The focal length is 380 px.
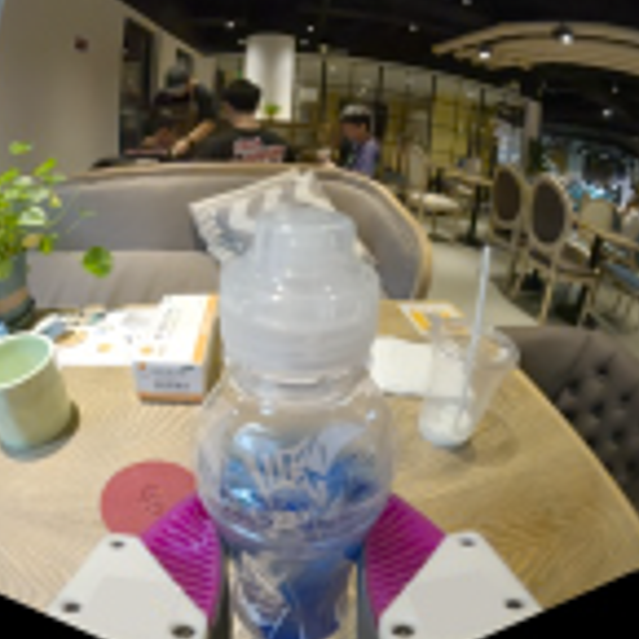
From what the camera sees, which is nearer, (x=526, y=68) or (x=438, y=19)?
(x=438, y=19)

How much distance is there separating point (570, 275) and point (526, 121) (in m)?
4.510

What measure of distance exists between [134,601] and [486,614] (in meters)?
0.079

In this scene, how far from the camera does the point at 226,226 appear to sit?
4.094ft

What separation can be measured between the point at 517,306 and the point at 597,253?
2.851 ft

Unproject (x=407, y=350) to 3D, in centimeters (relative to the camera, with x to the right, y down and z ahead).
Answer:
(12.1, 4.2, 51.9)

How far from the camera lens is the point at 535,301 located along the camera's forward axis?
2.757 m

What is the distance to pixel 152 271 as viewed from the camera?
1.200m

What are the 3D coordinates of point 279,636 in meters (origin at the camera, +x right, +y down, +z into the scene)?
(-0.013, 0.123, 0.110)

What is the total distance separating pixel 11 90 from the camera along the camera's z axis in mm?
1196

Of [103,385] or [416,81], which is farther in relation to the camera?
[416,81]

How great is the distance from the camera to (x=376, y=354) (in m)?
0.504

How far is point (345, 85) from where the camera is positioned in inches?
211.09

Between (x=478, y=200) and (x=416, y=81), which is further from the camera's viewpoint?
(x=416, y=81)

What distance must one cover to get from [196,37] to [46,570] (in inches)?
238.03

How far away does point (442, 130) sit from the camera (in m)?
5.626

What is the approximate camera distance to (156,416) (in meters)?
0.357
